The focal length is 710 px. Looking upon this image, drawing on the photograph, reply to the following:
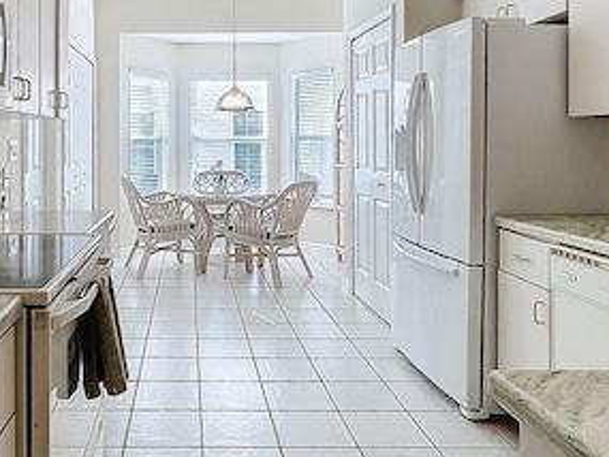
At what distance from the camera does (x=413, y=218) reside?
368cm

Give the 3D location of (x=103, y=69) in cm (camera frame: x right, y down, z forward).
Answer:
(-207, -164, 701)

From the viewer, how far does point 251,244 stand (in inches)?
236

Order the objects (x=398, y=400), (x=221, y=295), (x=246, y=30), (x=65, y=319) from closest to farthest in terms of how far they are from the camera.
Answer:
(x=65, y=319) < (x=398, y=400) < (x=221, y=295) < (x=246, y=30)

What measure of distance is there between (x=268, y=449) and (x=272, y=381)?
0.78 meters

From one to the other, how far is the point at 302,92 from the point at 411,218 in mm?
4613

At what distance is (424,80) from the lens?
11.3 feet

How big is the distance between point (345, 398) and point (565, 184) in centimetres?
135

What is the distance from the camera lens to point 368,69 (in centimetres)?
512

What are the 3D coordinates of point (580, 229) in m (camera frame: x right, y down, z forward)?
(0.96, -0.01, 2.75)

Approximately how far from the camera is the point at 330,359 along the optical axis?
4034 mm

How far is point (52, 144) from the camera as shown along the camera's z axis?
4356 millimetres

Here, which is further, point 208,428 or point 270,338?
point 270,338

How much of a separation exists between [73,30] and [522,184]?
4.04 m

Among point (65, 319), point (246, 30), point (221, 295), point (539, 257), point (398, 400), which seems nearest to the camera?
point (65, 319)

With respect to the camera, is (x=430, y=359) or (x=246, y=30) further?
(x=246, y=30)

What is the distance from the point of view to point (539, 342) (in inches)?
114

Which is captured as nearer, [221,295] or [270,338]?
[270,338]

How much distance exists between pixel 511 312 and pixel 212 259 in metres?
4.42

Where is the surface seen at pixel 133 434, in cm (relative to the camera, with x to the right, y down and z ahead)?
(-69, 82, 290)

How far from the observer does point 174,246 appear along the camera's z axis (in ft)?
20.7

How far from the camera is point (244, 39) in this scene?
764 centimetres

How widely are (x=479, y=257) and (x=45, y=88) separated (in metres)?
1.97
